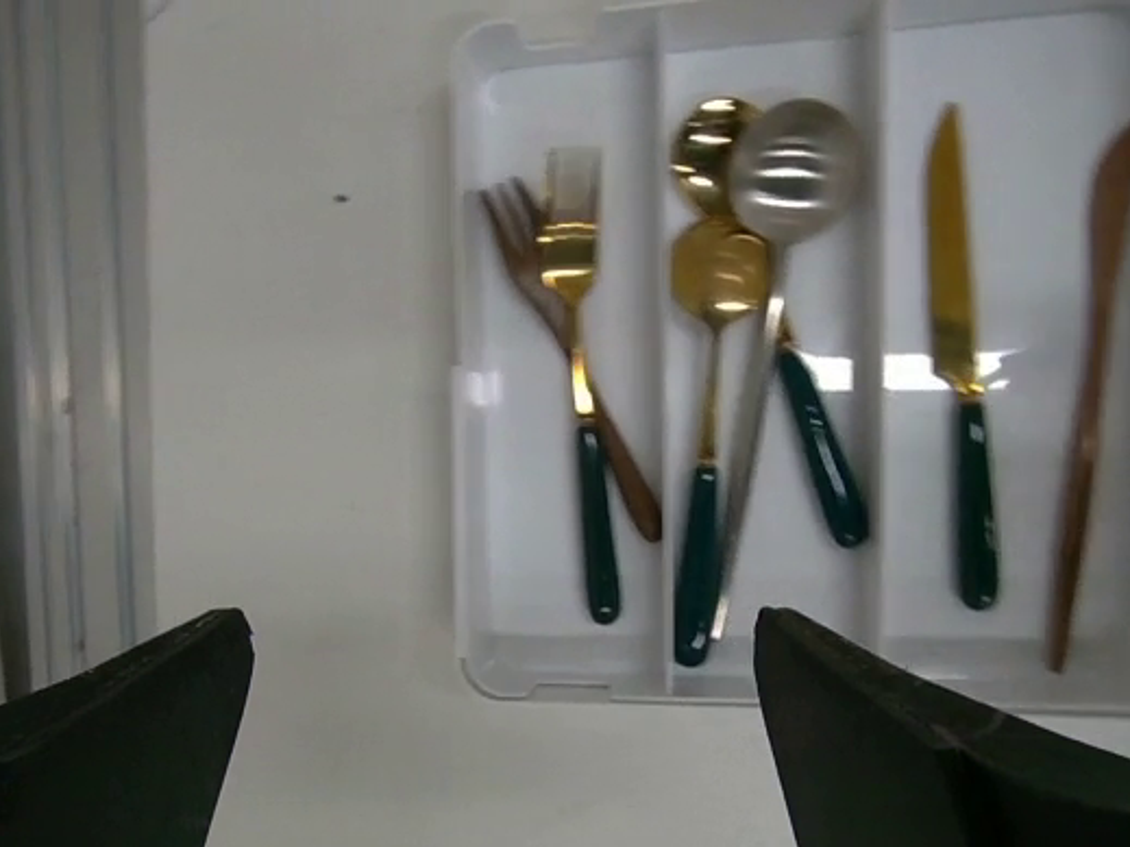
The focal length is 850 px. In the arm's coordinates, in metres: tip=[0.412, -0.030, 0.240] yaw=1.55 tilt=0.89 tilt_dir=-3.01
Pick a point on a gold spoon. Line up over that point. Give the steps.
Gold spoon: pixel (719, 260)
Spot straight below the gripper: (603, 565)
Error right in the picture ≈ 0.047 m
Error up in the picture ≈ 0.122 m
Picture right, in the arm's axes = (cos(yaw), sin(yaw)) = (cos(1.55), sin(1.55)) = (0.021, 1.000)
Picture up, in the arm's axes = (-sin(yaw), cos(yaw)) = (-1.000, 0.021)
Move = error right × picture right + error up × picture up = 0.047 × (0.021, 1.000) + 0.122 × (-1.000, 0.021) = (-0.121, 0.050) m
New position = tip + move = (0.412, -0.030) + (-0.121, 0.050) = (0.291, 0.020) m
Length of the move = √((-0.121)² + 0.050²) = 0.131 m
Lined up before moving (within 0.02 m)? 0.131 ≥ 0.02, so no
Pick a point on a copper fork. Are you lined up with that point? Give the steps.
Copper fork: pixel (510, 207)
Spot straight below the gripper: (603, 565)
Error right in the picture ≈ -0.037 m
Error up in the picture ≈ 0.149 m
Picture right, in the arm's axes = (cos(yaw), sin(yaw)) = (cos(1.55), sin(1.55)) = (0.021, 1.000)
Picture up, in the arm's axes = (-sin(yaw), cos(yaw)) = (-1.000, 0.021)
Move = error right × picture right + error up × picture up = -0.037 × (0.021, 1.000) + 0.149 × (-1.000, 0.021) = (-0.150, -0.034) m
New position = tip + move = (0.412, -0.030) + (-0.150, -0.034) = (0.262, -0.064) m
Length of the move = √((-0.150)² + (-0.034)²) = 0.154 m
Lined up (within 0.02 m)? 0.154 ≥ 0.02, so no
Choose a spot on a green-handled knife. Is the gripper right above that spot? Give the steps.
Green-handled knife: pixel (946, 205)
Spot straight below the gripper: (603, 565)
Error right in the picture ≈ 0.135 m
Error up in the picture ≈ 0.141 m
Picture right, in the arm's axes = (cos(yaw), sin(yaw)) = (cos(1.55), sin(1.55)) = (0.021, 1.000)
Picture up, in the arm's axes = (-sin(yaw), cos(yaw)) = (-1.000, 0.021)
Move = error right × picture right + error up × picture up = 0.135 × (0.021, 1.000) + 0.141 × (-1.000, 0.021) = (-0.138, 0.138) m
New position = tip + move = (0.412, -0.030) + (-0.138, 0.138) = (0.274, 0.108) m
Length of the move = √((-0.138)² + 0.138²) = 0.195 m
Lined up (within 0.02 m)? 0.195 ≥ 0.02, so no
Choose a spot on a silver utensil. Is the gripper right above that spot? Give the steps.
Silver utensil: pixel (795, 162)
Spot straight below the gripper: (603, 565)
Error right in the picture ≈ 0.075 m
Error up in the picture ≈ 0.153 m
Picture right, in the arm's axes = (cos(yaw), sin(yaw)) = (cos(1.55), sin(1.55)) = (0.021, 1.000)
Picture up, in the arm's axes = (-sin(yaw), cos(yaw)) = (-1.000, 0.021)
Move = error right × picture right + error up × picture up = 0.075 × (0.021, 1.000) + 0.153 × (-1.000, 0.021) = (-0.151, 0.078) m
New position = tip + move = (0.412, -0.030) + (-0.151, 0.078) = (0.261, 0.048) m
Length of the move = √((-0.151)² + 0.078²) = 0.170 m
Lined up (within 0.02 m)? 0.170 ≥ 0.02, so no
